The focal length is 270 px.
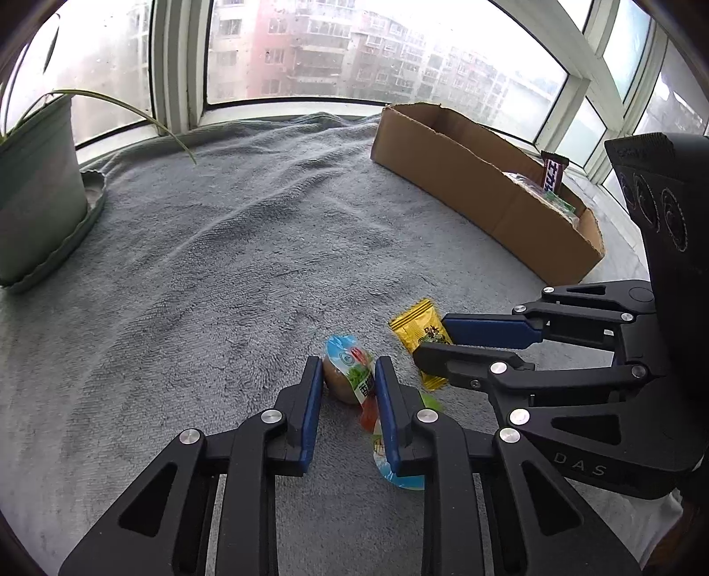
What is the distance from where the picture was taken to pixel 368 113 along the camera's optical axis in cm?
33.8

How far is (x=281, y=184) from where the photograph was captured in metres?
0.206

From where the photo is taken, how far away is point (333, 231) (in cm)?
18.6

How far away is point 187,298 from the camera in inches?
5.23

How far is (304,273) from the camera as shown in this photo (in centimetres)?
16.0

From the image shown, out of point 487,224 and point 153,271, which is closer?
point 153,271

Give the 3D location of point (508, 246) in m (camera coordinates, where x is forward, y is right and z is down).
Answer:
(0.220, 0.149, -0.045)

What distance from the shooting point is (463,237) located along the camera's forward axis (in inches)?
8.56

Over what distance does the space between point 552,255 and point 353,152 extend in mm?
225

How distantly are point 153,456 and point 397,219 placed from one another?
0.224m

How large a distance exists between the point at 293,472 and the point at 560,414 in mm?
84

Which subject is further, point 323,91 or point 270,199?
point 323,91

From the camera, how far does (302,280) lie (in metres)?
0.157

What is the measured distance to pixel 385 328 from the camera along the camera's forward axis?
14.9 cm

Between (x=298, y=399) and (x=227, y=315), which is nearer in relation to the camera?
(x=298, y=399)

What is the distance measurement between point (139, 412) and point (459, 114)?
17.99 inches

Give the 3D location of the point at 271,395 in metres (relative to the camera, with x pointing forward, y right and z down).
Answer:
(0.116, -0.036, 0.046)

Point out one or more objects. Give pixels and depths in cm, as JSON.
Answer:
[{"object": "round foil-lidded jelly cup", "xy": [347, 370], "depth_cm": 10.5}, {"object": "grey towel", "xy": [230, 247], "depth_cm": 15.9}]
